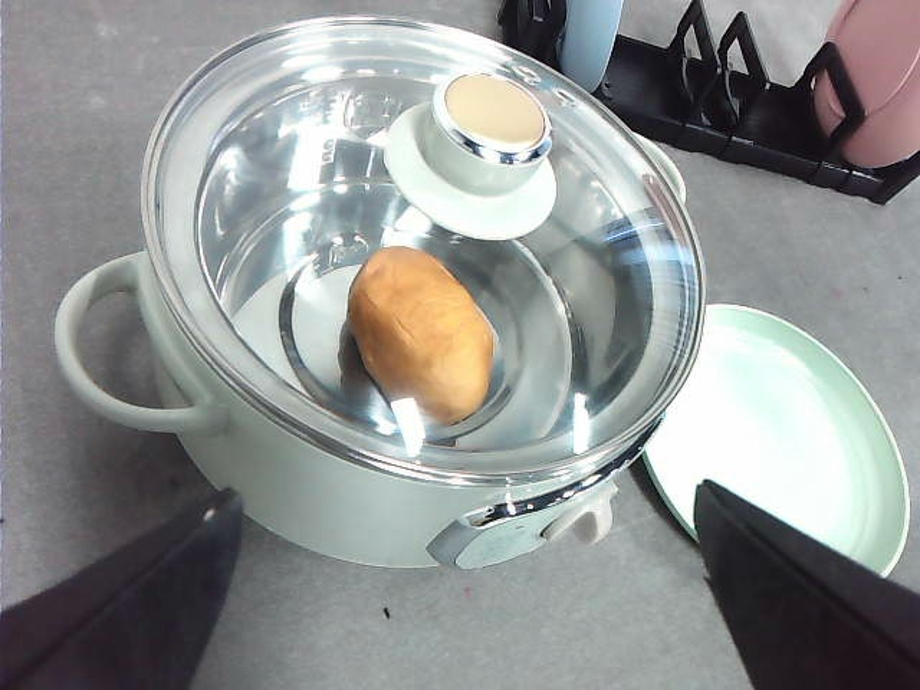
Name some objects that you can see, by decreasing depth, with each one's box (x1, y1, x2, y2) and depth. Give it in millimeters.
1. black dish rack: [499, 0, 920, 204]; 607 mm
2. light blue cup: [559, 0, 622, 92]; 477 mm
3. light green plate: [645, 305, 910, 575]; 473 mm
4. glass pot lid: [142, 17, 703, 484]; 333 mm
5. brown bread roll: [348, 247, 493, 424]; 294 mm

